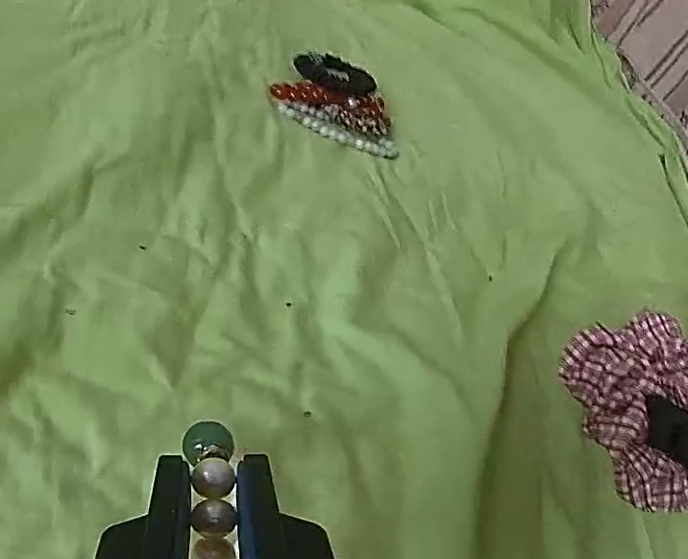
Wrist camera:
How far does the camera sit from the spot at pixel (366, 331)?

The camera is 26.0 cm from the spot at pixel (366, 331).

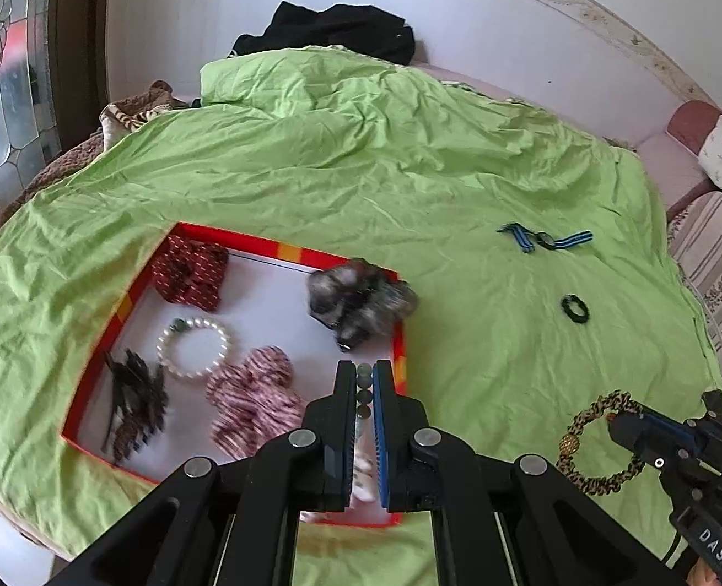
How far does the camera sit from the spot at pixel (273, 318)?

The camera is 32.2 cm from the spot at pixel (273, 318).

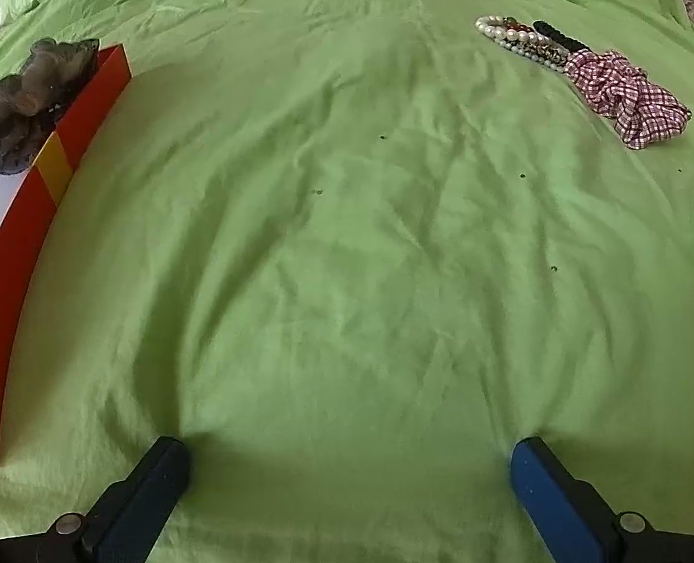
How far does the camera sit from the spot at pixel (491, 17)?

The camera is 26.1 cm from the spot at pixel (491, 17).

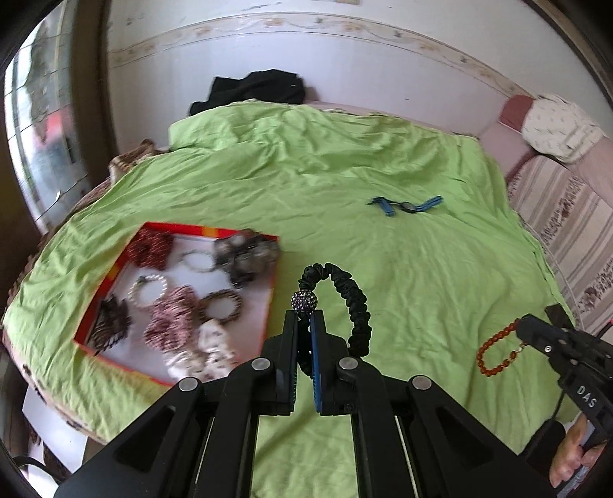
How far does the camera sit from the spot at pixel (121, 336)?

The camera is 22.5 cm from the spot at pixel (121, 336).

